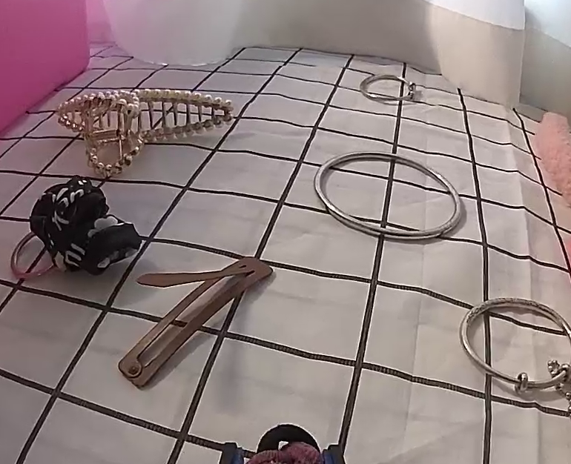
**How far into the scene is the spot at (113,57), counting from the camera? Give it in millimeters. Roughly is fine. Spell it out.**
three hundred eighty-six millimetres

**Give me the range from the camera to the spot at (77,41). Give it in millimeters. Roughly is fine. Spell it out.**
three hundred thirty-three millimetres

**In the actual world, the spot at (305,196) is how far from the spot at (456,402)? Give it in millimeters. Roughly is fine. Spell it out.**
one hundred seventeen millimetres

**Farther one, the spot at (305,196) or the spot at (371,292)?**
the spot at (305,196)

**Does the camera see the spot at (378,153) at a greater distance than the spot at (506,247)?**
yes

